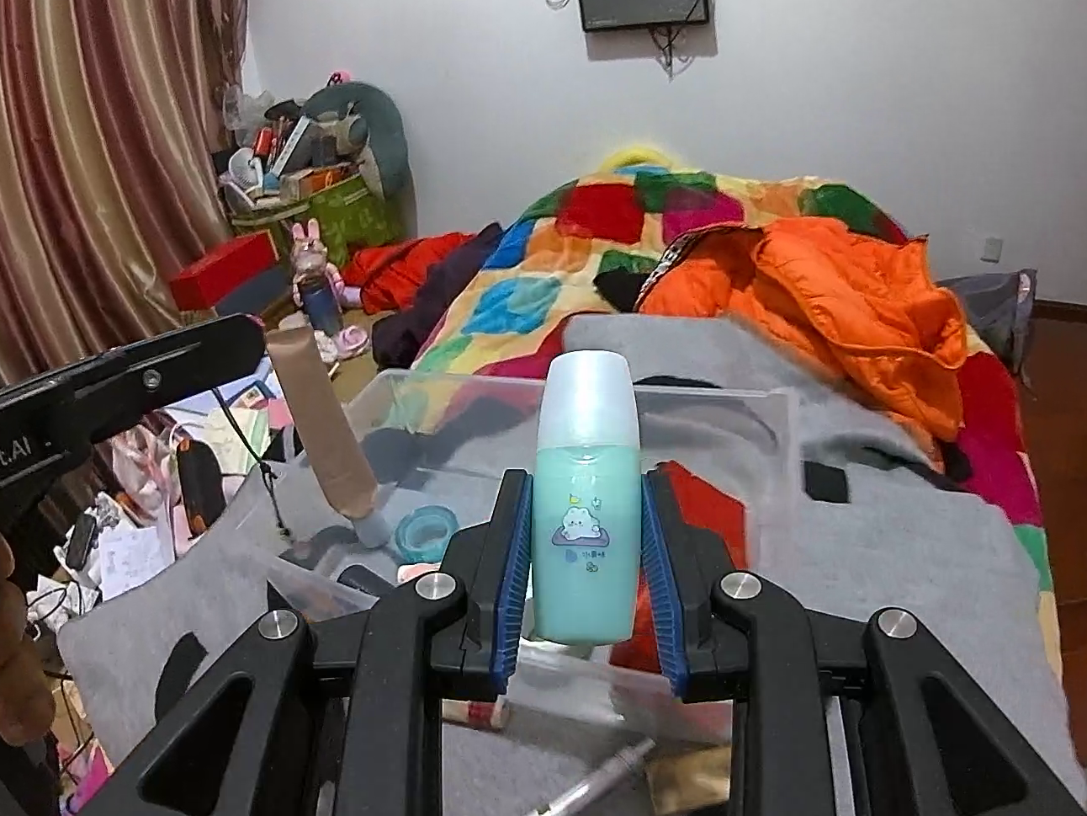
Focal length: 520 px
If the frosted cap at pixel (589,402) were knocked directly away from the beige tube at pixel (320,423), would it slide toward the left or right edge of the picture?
right
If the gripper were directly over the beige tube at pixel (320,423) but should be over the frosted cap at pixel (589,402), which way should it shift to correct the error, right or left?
right
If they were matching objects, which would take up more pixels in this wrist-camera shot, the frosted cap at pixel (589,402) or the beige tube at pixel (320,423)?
the frosted cap
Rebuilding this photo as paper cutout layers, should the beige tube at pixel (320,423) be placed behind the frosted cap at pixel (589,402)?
yes
